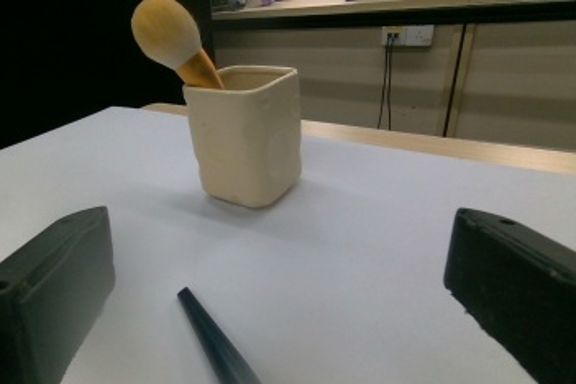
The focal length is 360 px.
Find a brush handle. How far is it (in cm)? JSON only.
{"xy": [237, 378], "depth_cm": 17.2}
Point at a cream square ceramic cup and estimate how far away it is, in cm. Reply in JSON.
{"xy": [245, 118], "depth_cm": 27.1}
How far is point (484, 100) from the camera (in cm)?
124.6
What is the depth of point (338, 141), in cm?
42.9
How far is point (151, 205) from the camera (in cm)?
35.0
